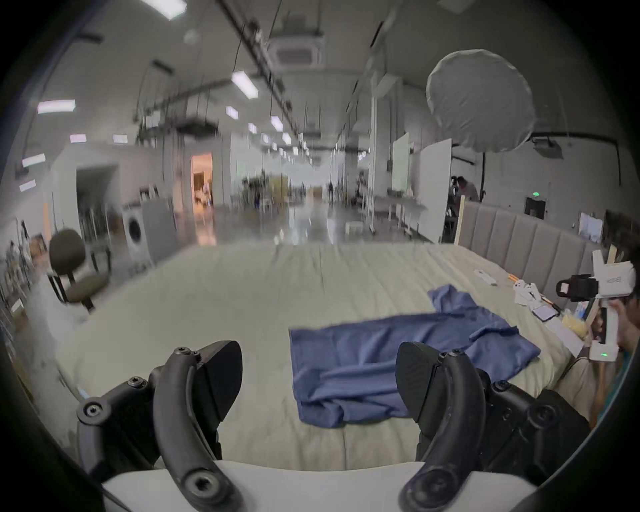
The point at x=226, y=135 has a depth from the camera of 5.66 m.
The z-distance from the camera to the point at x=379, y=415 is 0.23 m.
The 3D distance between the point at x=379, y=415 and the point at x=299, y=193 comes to 7.95 m.
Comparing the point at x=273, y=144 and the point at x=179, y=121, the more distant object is the point at x=273, y=144.
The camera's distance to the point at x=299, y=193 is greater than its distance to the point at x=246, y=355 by 7.21 m.
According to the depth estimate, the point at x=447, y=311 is 0.49 m from the camera.
